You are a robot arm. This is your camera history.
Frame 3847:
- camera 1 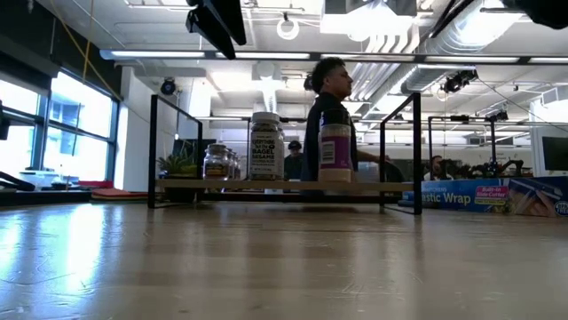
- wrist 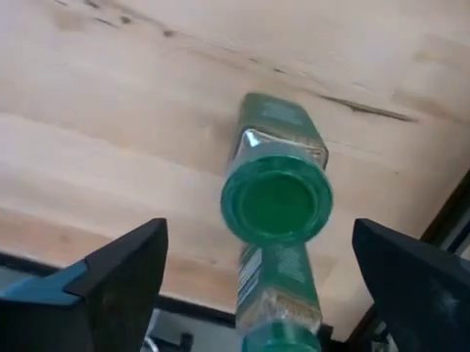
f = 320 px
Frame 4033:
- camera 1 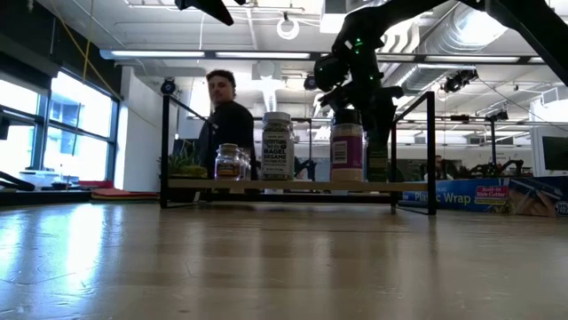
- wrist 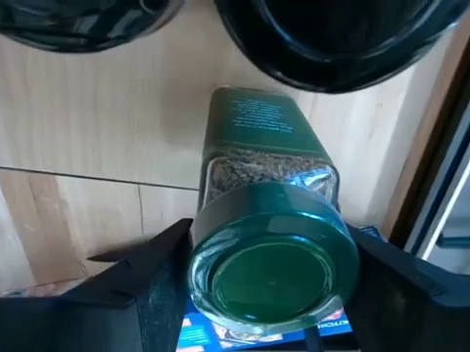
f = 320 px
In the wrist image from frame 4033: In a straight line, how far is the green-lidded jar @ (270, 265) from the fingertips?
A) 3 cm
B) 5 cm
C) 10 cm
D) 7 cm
A

